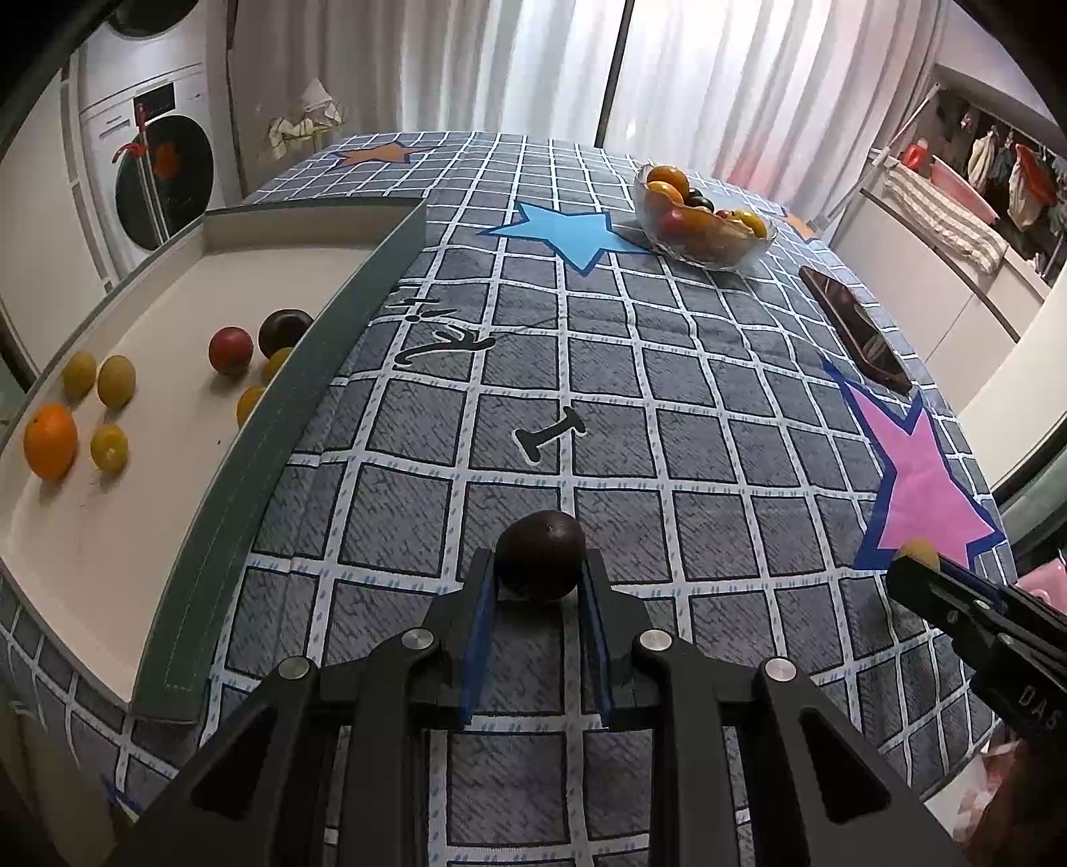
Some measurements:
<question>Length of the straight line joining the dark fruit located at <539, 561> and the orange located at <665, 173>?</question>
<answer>32.7 centimeters.</answer>
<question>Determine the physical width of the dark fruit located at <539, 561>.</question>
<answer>2.4 centimeters.</answer>
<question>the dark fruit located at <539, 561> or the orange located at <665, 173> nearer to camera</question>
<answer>The dark fruit.</answer>
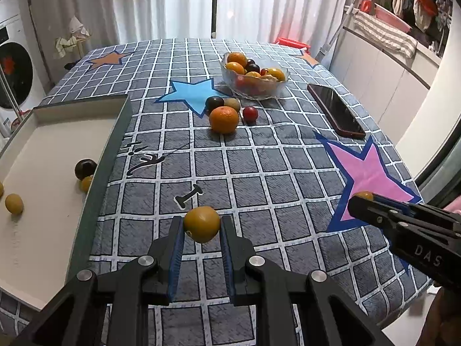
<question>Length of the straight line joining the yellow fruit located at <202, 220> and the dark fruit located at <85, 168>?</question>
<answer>15.7 centimeters.</answer>
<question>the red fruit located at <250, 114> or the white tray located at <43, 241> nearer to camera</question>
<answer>The white tray.</answer>
